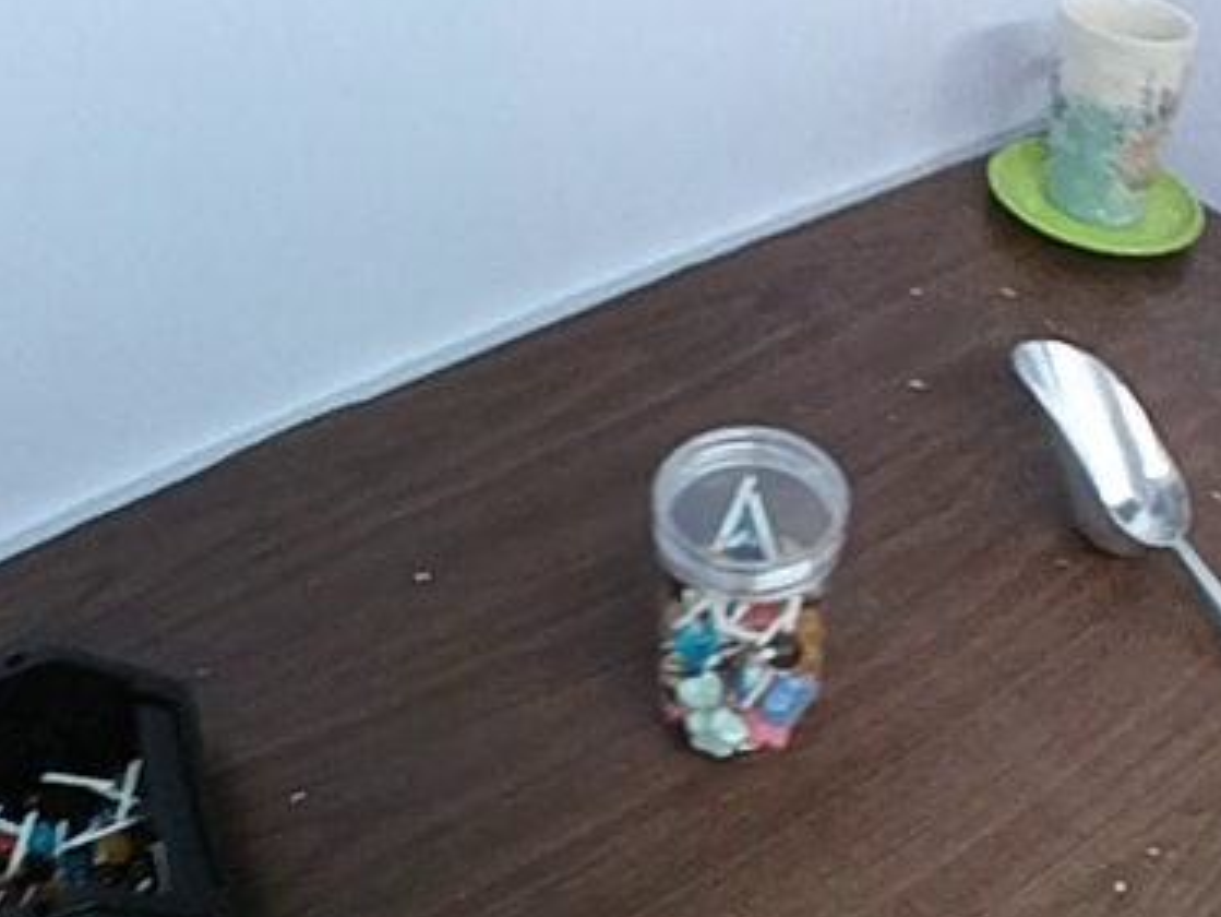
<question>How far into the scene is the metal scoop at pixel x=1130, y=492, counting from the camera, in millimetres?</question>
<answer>roughly 451 millimetres</answer>
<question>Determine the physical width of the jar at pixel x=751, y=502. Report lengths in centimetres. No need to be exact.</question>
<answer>roughly 6 centimetres</answer>
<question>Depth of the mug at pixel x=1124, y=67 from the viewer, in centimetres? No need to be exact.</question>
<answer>roughly 55 centimetres</answer>
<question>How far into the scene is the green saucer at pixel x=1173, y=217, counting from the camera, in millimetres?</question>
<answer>roughly 625 millimetres</answer>
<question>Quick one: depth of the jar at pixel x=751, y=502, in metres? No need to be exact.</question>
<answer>roughly 0.37 metres</answer>
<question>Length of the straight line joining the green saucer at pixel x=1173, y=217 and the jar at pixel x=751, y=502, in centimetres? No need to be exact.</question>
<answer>roughly 48 centimetres</answer>
